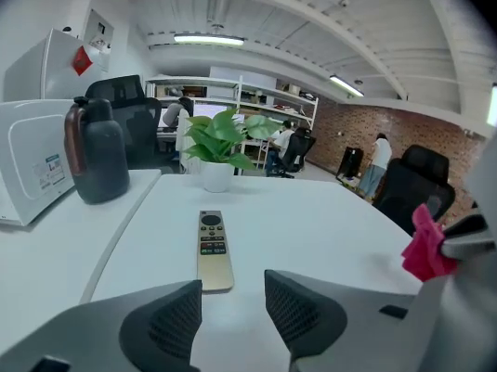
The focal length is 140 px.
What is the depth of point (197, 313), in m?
0.094
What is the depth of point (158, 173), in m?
0.431
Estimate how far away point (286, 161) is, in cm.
234.0
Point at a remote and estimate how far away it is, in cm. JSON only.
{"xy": [215, 271], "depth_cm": 16.0}
